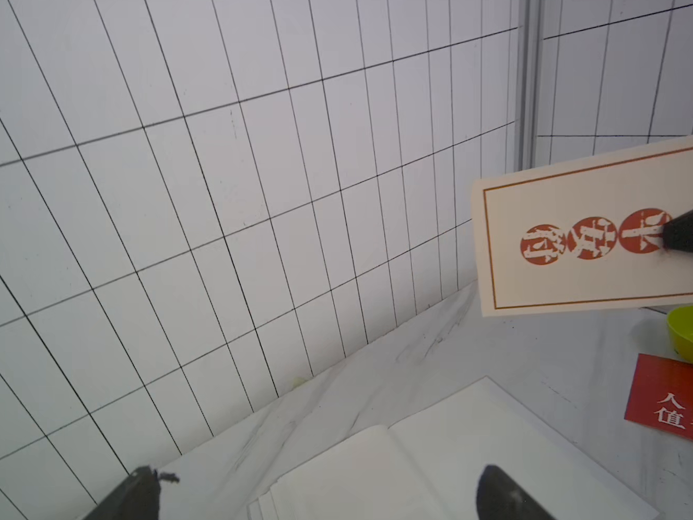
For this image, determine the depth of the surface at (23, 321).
39.8 cm.

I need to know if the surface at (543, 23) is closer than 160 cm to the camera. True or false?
True.

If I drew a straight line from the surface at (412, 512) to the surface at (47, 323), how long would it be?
50.4 cm.

